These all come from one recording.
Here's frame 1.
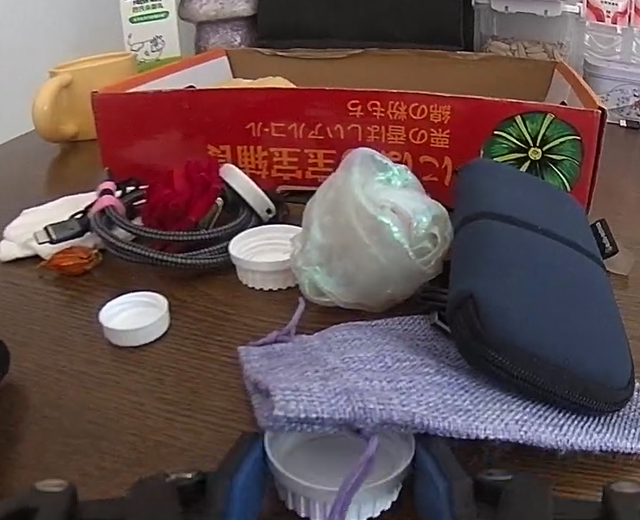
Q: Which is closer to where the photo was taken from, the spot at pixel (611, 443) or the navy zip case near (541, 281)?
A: spot at pixel (611, 443)
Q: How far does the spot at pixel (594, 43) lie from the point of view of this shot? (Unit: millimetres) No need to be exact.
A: 627
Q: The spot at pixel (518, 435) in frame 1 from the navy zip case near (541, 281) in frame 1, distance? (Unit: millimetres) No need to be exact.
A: 57
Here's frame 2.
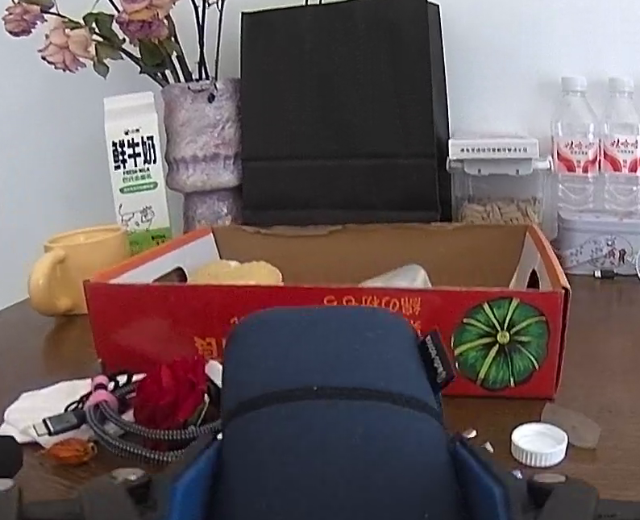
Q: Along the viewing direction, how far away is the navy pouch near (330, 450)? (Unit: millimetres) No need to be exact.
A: 118
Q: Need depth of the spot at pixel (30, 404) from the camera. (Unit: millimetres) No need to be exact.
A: 359
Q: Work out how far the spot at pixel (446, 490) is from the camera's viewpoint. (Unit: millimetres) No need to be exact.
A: 112
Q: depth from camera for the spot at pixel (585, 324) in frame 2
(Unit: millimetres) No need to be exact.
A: 473
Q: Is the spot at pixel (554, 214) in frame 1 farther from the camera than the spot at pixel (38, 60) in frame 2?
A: nope
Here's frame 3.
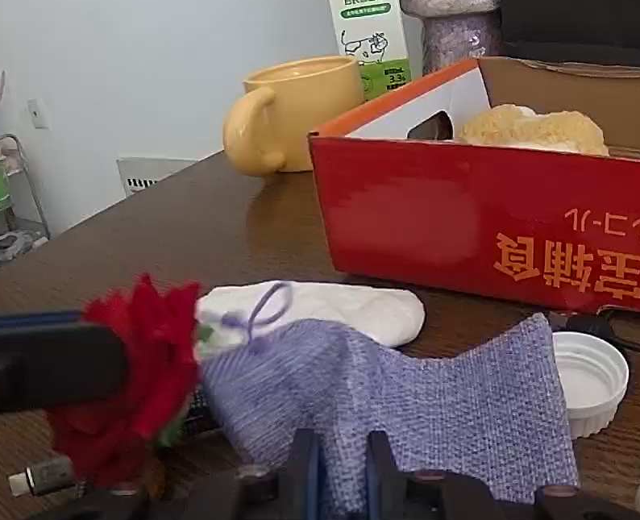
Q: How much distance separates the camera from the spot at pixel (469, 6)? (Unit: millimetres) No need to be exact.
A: 564
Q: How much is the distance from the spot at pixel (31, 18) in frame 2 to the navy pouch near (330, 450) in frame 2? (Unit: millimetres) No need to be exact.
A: 861
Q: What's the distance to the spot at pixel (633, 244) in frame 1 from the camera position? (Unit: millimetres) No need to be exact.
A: 316
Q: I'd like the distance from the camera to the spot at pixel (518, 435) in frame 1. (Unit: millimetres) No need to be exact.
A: 167
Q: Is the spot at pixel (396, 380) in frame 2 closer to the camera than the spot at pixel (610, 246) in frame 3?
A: yep
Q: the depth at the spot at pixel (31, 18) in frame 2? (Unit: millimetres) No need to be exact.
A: 755
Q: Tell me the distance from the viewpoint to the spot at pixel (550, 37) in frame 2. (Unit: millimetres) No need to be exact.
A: 705
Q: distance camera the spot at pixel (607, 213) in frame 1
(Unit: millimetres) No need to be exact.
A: 357
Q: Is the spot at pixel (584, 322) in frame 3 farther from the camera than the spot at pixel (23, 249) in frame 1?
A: nope
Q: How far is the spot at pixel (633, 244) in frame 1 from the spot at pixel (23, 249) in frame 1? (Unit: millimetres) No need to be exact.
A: 356
